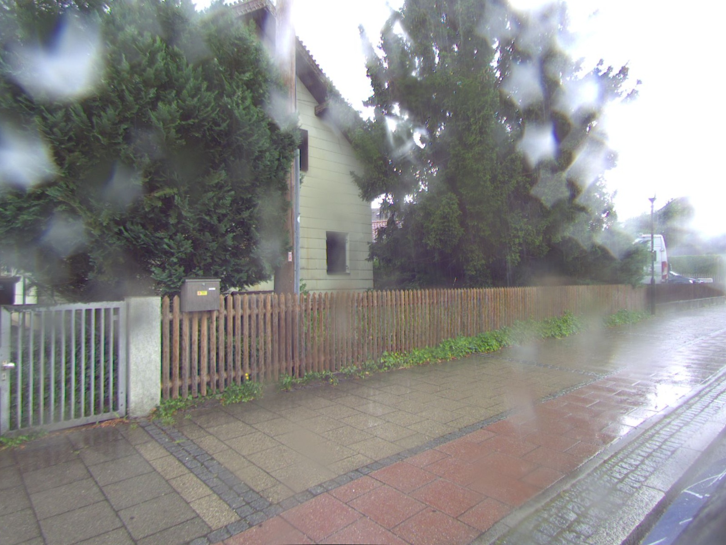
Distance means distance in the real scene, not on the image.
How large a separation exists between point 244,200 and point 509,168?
240 inches

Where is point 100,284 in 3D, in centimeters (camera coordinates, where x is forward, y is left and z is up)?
(538, 325, -14)

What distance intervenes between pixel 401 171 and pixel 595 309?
20.3ft

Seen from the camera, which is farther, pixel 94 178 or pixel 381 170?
pixel 381 170

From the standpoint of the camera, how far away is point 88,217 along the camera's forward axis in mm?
3915

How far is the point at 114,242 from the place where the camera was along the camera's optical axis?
415 centimetres

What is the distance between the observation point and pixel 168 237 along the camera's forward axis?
14.8ft

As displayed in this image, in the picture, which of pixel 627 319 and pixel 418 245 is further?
pixel 627 319

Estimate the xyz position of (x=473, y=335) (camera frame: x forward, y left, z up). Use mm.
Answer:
(7943, -1895, -1056)

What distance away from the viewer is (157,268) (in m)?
4.35

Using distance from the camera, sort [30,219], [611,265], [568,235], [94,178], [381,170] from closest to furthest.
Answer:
[30,219]
[94,178]
[381,170]
[568,235]
[611,265]

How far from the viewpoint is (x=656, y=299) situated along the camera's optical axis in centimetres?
1507

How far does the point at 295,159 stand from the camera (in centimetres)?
562

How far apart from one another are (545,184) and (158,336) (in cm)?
840

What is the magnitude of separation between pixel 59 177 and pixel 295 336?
3.68 m

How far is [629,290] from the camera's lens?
13644 mm

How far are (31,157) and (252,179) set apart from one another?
79.9 inches

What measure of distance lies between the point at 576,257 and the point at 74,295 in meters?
12.9

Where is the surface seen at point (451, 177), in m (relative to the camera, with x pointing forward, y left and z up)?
(9.53, -1.84, 1.91)

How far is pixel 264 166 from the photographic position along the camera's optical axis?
4866 millimetres

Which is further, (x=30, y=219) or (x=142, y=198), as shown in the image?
(x=142, y=198)

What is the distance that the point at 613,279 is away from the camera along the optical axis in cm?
1414

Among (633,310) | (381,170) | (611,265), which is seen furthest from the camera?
(633,310)
